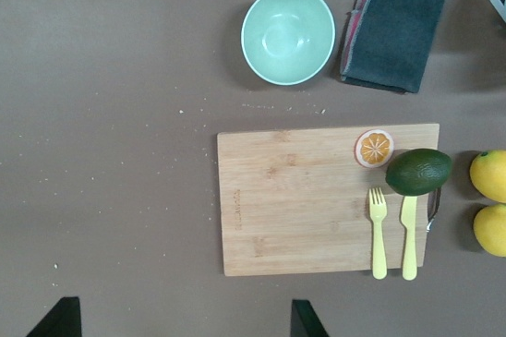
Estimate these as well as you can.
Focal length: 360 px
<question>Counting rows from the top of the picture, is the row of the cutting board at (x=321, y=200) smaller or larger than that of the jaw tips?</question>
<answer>smaller</answer>
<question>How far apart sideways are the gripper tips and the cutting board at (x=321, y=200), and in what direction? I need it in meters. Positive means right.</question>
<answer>0.183</answer>
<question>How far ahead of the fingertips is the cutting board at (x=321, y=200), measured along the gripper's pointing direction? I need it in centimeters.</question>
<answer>38.8</answer>
